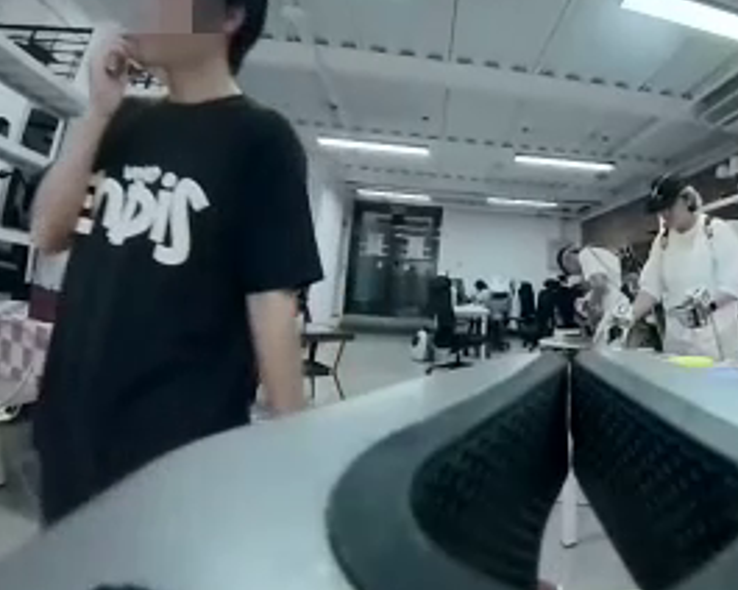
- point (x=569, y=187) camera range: 472.3 cm.
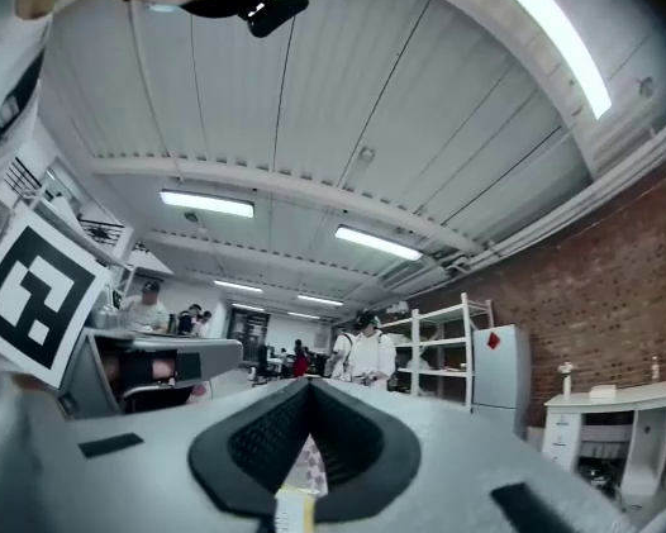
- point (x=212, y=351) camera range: 12.2 cm.
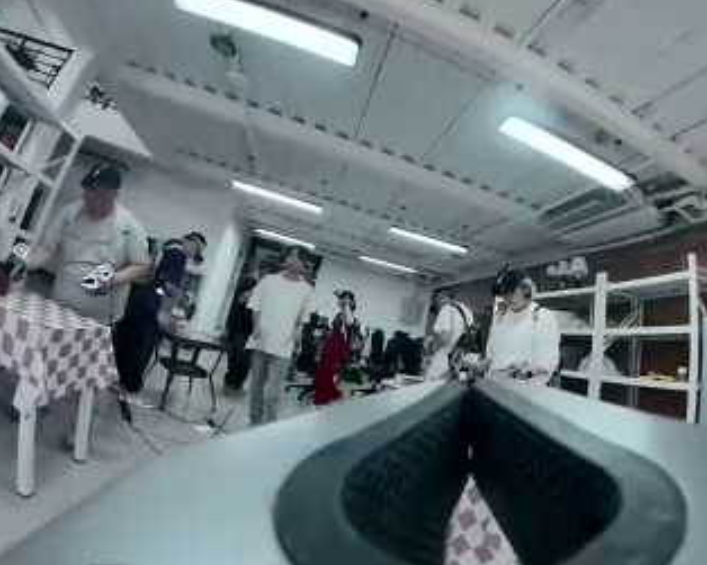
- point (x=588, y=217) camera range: 289.5 cm.
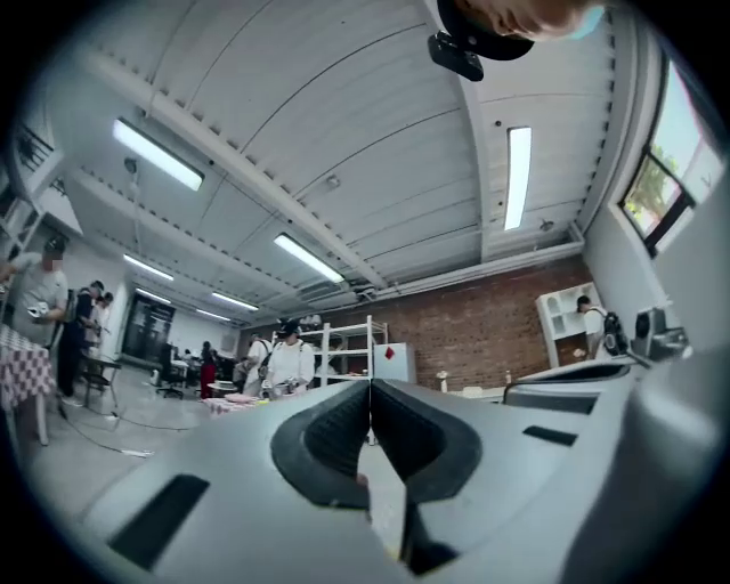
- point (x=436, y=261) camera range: 292.8 cm.
